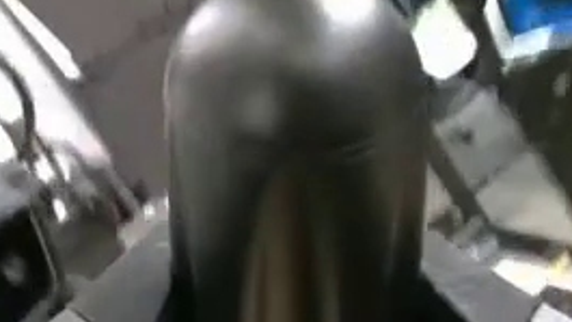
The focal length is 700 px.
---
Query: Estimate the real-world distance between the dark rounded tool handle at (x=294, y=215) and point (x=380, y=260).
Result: About 1.2 centimetres, straight-line.
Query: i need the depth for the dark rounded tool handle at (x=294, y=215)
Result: The depth is 7.4 centimetres.
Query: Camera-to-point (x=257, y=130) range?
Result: Depth: 7.0 centimetres.
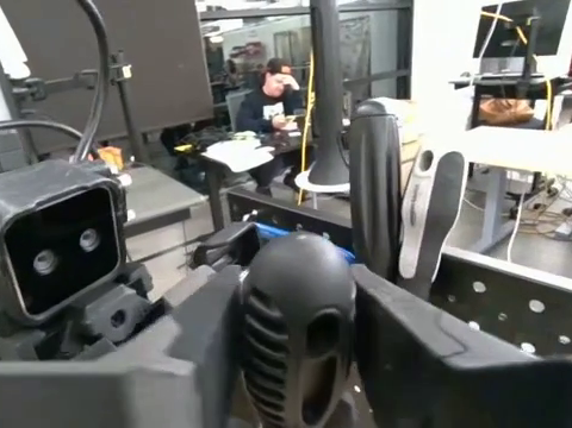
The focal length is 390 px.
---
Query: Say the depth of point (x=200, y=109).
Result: Estimated at 343.7 centimetres.
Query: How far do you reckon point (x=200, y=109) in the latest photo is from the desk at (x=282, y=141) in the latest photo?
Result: About 126.5 centimetres, straight-line.
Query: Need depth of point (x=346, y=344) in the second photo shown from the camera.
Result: Depth: 8.8 centimetres.
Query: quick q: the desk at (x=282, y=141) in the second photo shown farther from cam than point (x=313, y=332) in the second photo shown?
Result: Yes.
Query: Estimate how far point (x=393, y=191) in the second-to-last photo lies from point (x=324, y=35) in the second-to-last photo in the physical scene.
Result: Roughly 1.8 centimetres in a straight line.
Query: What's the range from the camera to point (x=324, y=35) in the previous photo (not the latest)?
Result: About 7.1 centimetres from the camera.
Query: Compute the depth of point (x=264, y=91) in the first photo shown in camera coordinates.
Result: Somewhere near 7.0 centimetres.
